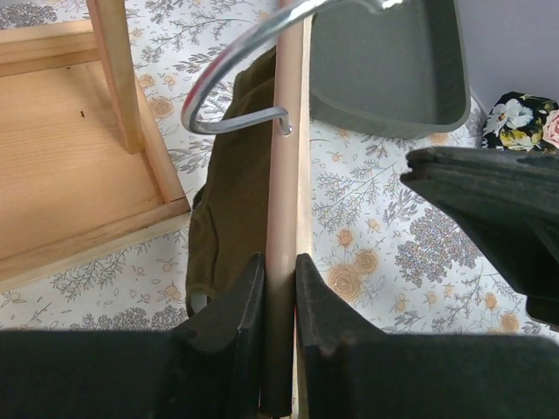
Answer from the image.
How far away does pixel (459,125) sit from the point where this was shot? Reply in plain English. Seen from the camera, pixel (459,125) lies at a depth of 49.2 cm.
Pixel (44,272) or pixel (327,171): which one is nearer the camera? Reply in plain English. Comparing how far pixel (44,272) and pixel (327,171) are from the camera, the nearer is pixel (44,272).
Report the depth value at pixel (420,364). Reply in plain English. Along the camera's viewing axis, pixel (420,364) is 3.2 cm out.
In this picture, how far from the camera is pixel (351,44)? Reply in plain English. Looking through the camera, pixel (351,44) is about 56.1 cm away.
Please compare pixel (273,273) and pixel (500,42) and say which is nearer to the camera. Reply in plain English. Of pixel (273,273) and pixel (500,42), the shallower in depth is pixel (273,273).
What's the length of the vector from pixel (327,171) to pixel (44,272)? Reply in plain English. The straight-line distance between pixel (327,171) and pixel (44,272) is 32.9 cm.
